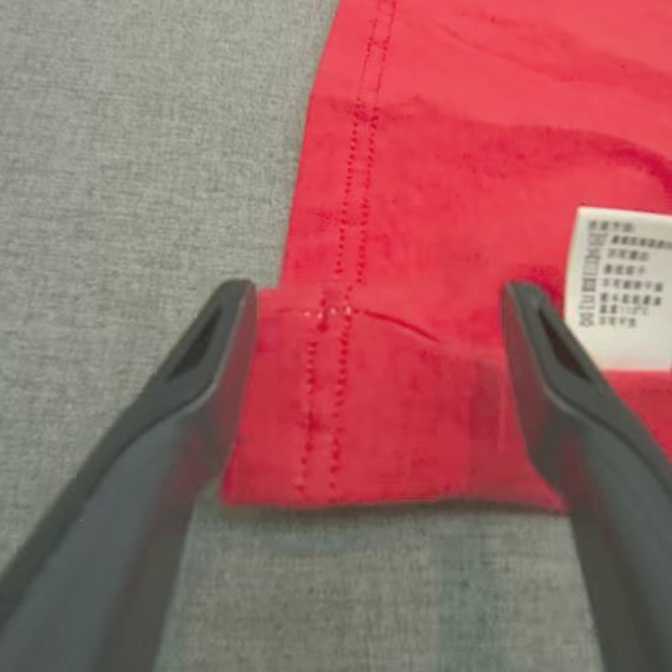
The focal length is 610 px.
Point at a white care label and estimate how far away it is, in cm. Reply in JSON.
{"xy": [633, 247], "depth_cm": 11.1}
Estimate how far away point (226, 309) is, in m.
0.09
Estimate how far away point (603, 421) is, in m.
0.07
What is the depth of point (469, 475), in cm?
10.7
